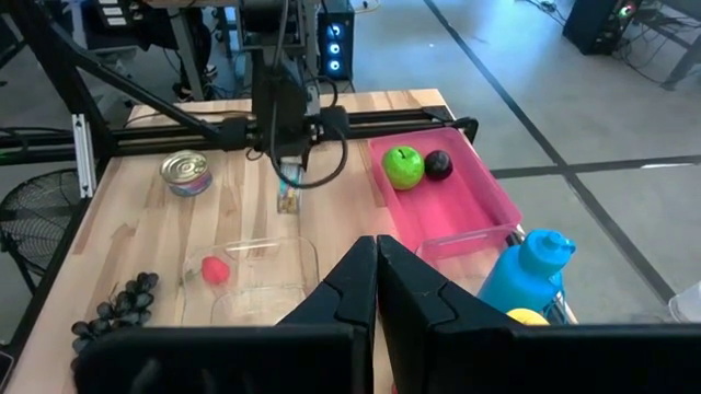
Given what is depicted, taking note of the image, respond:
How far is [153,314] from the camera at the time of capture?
19.88 inches

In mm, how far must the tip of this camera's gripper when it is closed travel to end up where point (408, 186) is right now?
563

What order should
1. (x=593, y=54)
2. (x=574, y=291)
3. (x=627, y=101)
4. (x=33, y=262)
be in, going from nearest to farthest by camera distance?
(x=33, y=262)
(x=574, y=291)
(x=627, y=101)
(x=593, y=54)

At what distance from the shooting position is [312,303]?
0.215 ft

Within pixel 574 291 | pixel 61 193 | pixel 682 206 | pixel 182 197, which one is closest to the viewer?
pixel 182 197

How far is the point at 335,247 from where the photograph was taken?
59.6cm

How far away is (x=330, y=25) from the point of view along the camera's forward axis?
2.316 m

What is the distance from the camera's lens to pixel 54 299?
51.3 centimetres

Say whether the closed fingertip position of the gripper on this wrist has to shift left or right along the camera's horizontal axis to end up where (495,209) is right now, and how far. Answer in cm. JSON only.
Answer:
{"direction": "right", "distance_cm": 24.7}

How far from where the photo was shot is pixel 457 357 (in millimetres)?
50

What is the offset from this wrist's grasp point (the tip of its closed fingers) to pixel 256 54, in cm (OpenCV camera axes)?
(-11.4, -17.7, 29.3)

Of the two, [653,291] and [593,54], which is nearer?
[653,291]

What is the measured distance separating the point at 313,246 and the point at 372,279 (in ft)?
1.727

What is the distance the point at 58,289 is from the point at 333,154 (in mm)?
515

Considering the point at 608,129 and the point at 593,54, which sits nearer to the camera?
the point at 608,129

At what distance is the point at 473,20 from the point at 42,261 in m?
3.913

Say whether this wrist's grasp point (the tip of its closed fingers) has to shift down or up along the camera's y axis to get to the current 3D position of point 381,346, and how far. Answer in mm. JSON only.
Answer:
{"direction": "down", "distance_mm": 190}

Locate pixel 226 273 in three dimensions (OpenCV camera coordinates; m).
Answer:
(-0.187, 0.121, 0.544)

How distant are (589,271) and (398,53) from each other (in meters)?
2.264

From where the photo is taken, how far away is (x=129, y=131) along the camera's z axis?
0.754 m

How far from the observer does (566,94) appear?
2.672 meters

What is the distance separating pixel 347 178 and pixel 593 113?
8.365 feet

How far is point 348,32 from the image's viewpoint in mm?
2386

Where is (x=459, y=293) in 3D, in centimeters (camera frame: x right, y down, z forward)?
(2.2, 2.0, 7.0)

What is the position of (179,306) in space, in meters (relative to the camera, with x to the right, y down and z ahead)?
(-0.246, 0.164, 0.514)

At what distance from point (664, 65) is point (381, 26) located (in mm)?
2409
